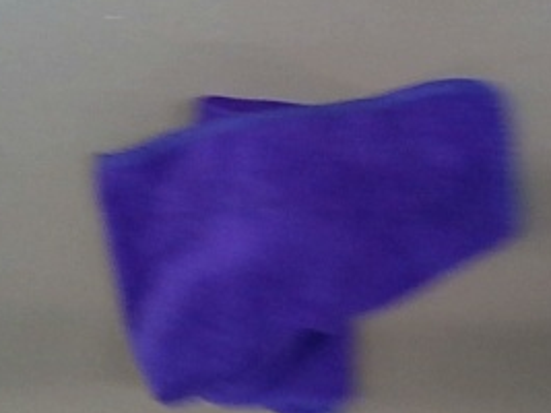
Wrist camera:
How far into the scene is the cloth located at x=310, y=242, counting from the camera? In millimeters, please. 328 millimeters.
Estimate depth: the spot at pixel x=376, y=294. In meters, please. 0.347 meters.
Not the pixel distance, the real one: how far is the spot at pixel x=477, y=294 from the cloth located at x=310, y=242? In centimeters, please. 8.5 centimeters.
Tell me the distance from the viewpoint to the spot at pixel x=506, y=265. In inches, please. 13.9 inches.
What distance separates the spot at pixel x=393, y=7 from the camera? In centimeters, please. 33.1 centimeters.
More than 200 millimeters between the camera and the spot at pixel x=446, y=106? Yes.
